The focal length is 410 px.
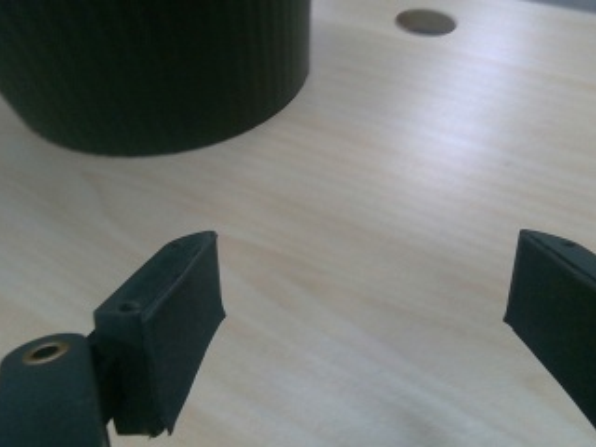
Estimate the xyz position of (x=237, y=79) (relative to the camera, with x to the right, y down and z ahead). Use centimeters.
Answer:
(-3.1, -7.6, 21.5)

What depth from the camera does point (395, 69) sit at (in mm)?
281

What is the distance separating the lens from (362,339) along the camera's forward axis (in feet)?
0.519

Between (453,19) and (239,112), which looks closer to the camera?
(239,112)

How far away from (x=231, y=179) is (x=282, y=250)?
5.5 centimetres

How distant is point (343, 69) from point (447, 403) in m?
0.224

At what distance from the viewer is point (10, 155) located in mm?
238

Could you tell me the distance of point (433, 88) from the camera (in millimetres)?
265

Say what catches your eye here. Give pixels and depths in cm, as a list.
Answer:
- dark ribbed bin (138, 66): 19.2 cm
- pale wooden tabletop (455, 187): 20.7 cm

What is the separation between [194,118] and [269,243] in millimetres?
82

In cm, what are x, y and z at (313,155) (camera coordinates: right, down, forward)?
(0.9, -3.8, 22.8)

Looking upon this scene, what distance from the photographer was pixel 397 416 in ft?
0.458

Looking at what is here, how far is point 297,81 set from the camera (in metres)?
0.257

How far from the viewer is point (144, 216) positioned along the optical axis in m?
0.204

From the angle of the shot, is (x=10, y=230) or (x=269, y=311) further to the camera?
(x=10, y=230)

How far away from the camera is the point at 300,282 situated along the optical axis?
17.6 centimetres

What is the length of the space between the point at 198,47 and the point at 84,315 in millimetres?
129

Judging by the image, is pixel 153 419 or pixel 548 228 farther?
pixel 548 228
